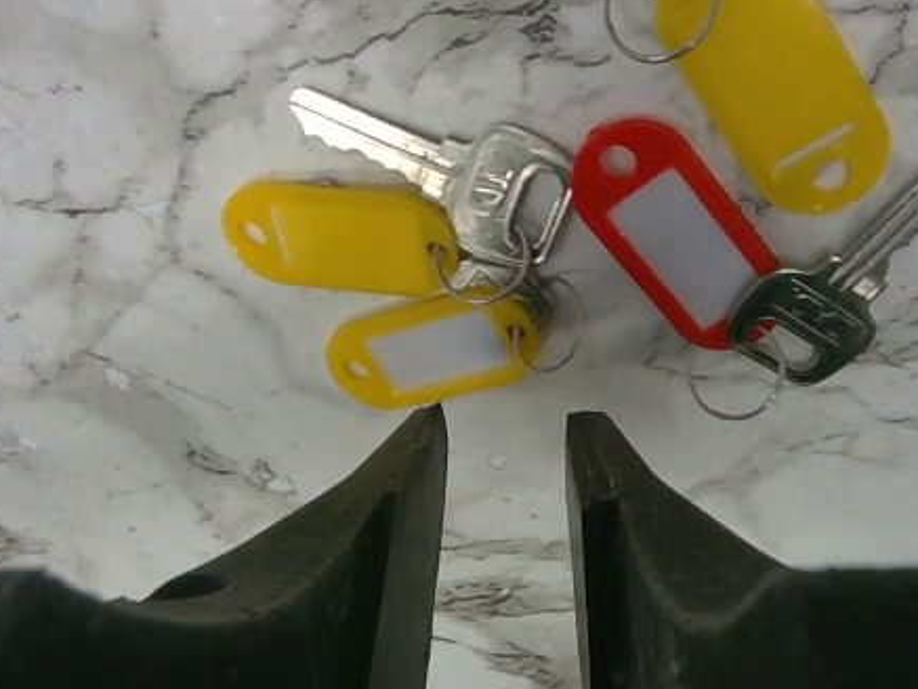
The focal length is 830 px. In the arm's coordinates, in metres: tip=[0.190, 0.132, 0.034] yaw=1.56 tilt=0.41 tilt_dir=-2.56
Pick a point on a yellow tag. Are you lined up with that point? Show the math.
Yellow tag: at (435, 349)
Where the gripper would land: (530, 366)
Error right in the image ≈ -0.019 m
Error up in the image ≈ 0.001 m
Image right, in the arm's axes = (cos(yaw), sin(yaw)) = (cos(1.56), sin(1.56)) = (0.011, 1.000)
Image up, in the arm's axes = (-sin(yaw), cos(yaw)) = (-1.000, 0.011)
Move = error right * image right + error up * image up = -0.019 * (0.011, 1.000) + 0.001 * (-1.000, 0.011) = (-0.001, -0.019) m
New position = tip + move = (0.190, 0.132) + (-0.001, -0.019) = (0.189, 0.113) m
Distance to move = sqrt((-0.001)^2 + (-0.019)^2) = 0.019 m
Lined up (within 0.02 m)? 0.019 < 0.02, so yes
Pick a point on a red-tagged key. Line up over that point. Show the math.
Red-tagged key: at (650, 198)
Where the gripper would land: (530, 366)
Error right in the image ≈ 0.022 m
Error up in the image ≈ 0.037 m
Image right, in the arm's axes = (cos(yaw), sin(yaw)) = (cos(1.56), sin(1.56)) = (0.011, 1.000)
Image up, in the arm's axes = (-sin(yaw), cos(yaw)) = (-1.000, 0.011)
Move = error right * image right + error up * image up = 0.022 * (0.011, 1.000) + 0.037 * (-1.000, 0.011) = (-0.037, 0.022) m
New position = tip + move = (0.190, 0.132) + (-0.037, 0.022) = (0.153, 0.154) m
Distance to move = sqrt((-0.037)^2 + 0.022^2) = 0.043 m
Lined up already (within 0.02 m)? 0.043 >= 0.02, so no
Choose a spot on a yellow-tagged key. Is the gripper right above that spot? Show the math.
Yellow-tagged key: at (776, 76)
Where the gripper would land: (530, 366)
Error right in the image ≈ 0.039 m
Error up in the image ≈ 0.059 m
Image right, in the arm's axes = (cos(yaw), sin(yaw)) = (cos(1.56), sin(1.56)) = (0.011, 1.000)
Image up, in the arm's axes = (-sin(yaw), cos(yaw)) = (-1.000, 0.011)
Move = error right * image right + error up * image up = 0.039 * (0.011, 1.000) + 0.059 * (-1.000, 0.011) = (-0.059, 0.040) m
New position = tip + move = (0.190, 0.132) + (-0.059, 0.040) = (0.131, 0.172) m
Distance to move = sqrt((-0.059)^2 + 0.040^2) = 0.071 m
Lined up (within 0.02 m)? 0.071 >= 0.02, so no
